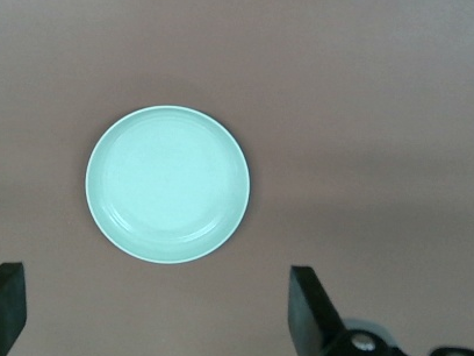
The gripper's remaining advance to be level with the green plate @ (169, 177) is 15.5 inches.
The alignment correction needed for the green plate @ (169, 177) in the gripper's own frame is 0.5 inches left and 2.7 inches down.
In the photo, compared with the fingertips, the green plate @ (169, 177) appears higher.
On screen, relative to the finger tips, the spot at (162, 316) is lower.
